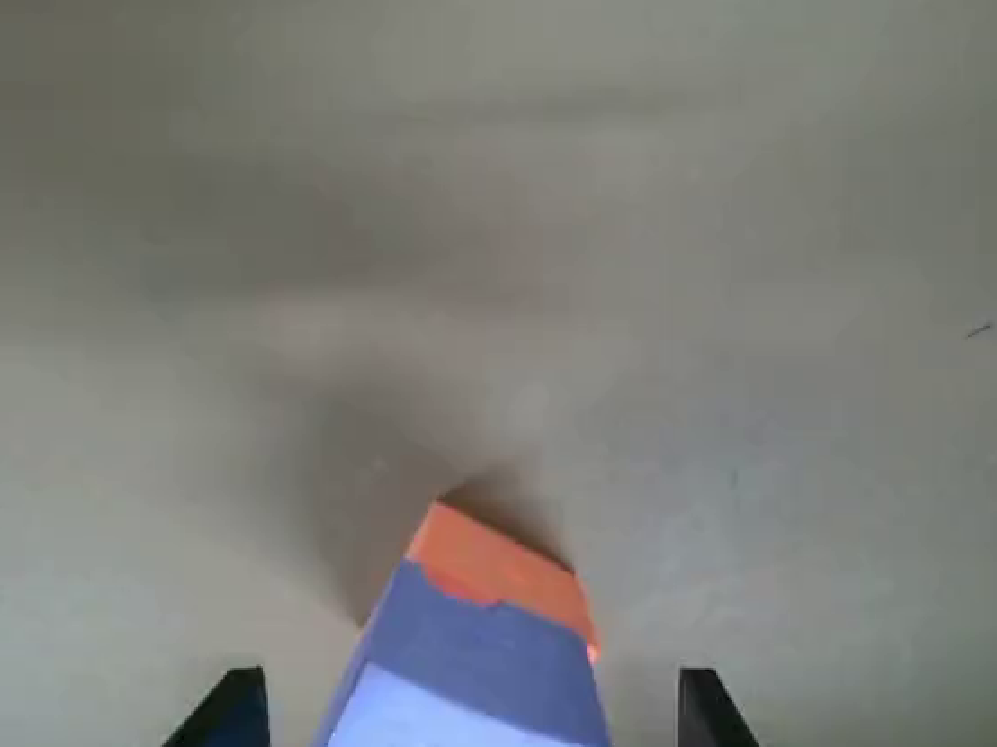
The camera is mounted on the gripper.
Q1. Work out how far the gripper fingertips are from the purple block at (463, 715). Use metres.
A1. 0.019 metres.

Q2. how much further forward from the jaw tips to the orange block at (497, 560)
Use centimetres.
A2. 7.6 centimetres.

